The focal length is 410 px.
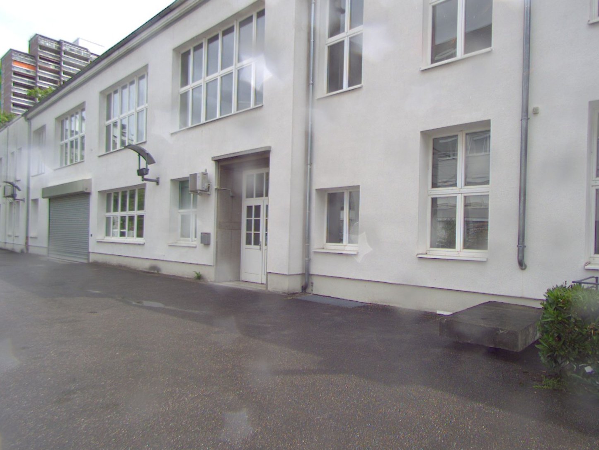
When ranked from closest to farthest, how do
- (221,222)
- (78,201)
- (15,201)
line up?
(221,222)
(78,201)
(15,201)

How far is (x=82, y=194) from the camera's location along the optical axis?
1956cm

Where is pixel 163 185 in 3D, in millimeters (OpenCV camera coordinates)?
(-4668, -1296, 14137)

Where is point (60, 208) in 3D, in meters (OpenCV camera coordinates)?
(-12.45, -0.82, 21.60)

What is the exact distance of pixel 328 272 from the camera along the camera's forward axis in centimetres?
967

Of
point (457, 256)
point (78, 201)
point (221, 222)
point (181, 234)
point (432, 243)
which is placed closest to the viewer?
point (457, 256)

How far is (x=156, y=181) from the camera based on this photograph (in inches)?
565

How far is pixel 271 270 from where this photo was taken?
10.2m

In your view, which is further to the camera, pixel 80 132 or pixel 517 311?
pixel 80 132

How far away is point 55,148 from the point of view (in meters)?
23.2

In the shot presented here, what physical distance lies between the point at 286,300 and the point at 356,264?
6.71 ft

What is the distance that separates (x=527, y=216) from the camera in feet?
21.9

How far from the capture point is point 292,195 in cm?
995

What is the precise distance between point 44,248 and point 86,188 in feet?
24.7

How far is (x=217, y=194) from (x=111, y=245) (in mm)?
7588

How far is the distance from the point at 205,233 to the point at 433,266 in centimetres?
687

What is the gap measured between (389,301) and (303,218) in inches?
118

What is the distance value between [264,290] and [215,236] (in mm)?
2975

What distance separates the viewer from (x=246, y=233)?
12.6 m

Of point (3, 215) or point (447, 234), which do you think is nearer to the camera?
point (447, 234)

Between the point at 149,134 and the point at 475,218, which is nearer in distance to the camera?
the point at 475,218

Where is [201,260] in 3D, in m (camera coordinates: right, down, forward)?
(-2.95, 1.04, 12.36)

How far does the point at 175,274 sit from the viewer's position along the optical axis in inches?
512
